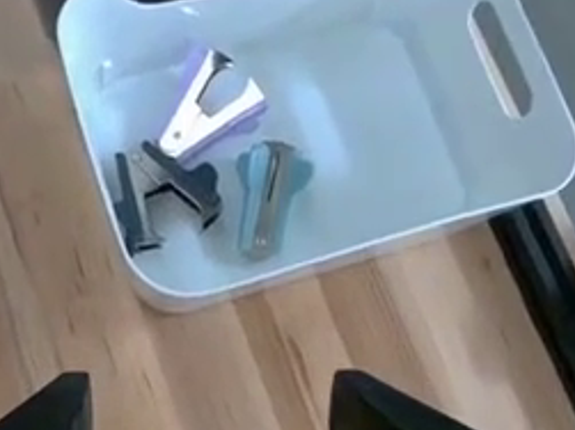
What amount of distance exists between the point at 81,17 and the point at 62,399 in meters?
0.250

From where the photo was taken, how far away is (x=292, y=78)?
39.7 cm

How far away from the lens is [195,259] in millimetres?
351

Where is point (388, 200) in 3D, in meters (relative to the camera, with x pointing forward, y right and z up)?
(0.391, 0.048, 0.007)

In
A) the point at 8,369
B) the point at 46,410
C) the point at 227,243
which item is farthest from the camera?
the point at 227,243

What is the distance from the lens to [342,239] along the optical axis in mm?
378

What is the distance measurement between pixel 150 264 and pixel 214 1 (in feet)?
0.408

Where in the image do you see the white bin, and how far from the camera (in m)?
[505,161], 0.373 m

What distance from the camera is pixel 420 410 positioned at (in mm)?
93

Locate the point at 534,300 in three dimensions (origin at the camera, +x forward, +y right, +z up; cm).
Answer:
(39.8, 12.1, -4.4)

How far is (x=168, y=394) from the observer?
1.118 ft

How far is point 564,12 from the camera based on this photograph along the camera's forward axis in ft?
5.288

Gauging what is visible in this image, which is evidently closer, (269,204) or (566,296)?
(269,204)

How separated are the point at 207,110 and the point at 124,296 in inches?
3.93

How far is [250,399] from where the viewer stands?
35.0 centimetres

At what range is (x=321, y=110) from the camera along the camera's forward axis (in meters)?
0.397

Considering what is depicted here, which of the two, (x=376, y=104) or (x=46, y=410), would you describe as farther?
(x=376, y=104)

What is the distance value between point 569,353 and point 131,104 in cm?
24.4
